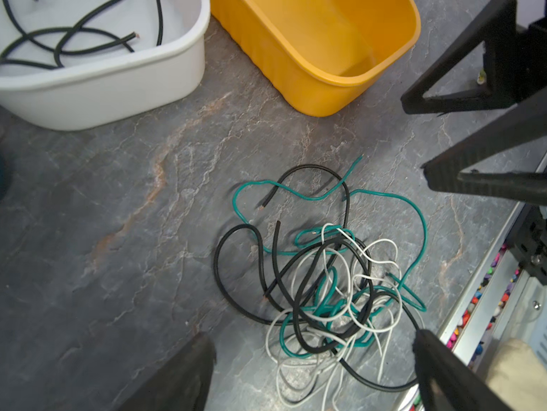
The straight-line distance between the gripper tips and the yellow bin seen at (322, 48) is 292 mm.
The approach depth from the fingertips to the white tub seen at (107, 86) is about 114 mm.
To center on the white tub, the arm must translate left.
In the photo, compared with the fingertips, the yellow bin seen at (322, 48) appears higher.
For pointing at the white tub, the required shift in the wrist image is up.
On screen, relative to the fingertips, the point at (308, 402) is lower.
